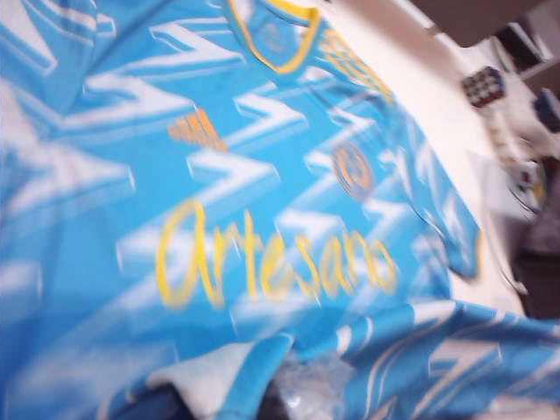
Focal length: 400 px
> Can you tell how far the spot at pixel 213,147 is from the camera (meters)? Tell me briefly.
0.335 m from the camera.
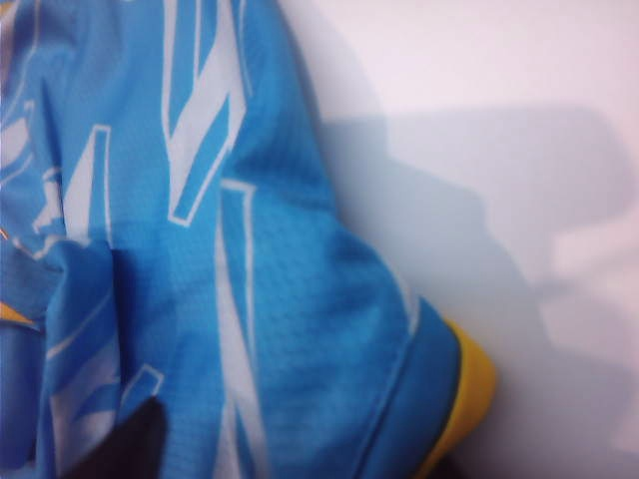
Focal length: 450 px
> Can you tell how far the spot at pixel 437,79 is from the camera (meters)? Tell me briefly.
0.104 m from the camera.
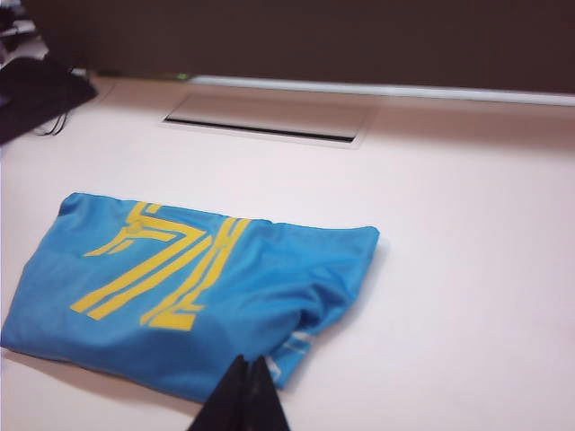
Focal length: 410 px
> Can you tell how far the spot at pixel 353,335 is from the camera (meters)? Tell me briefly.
0.399 m from the camera.
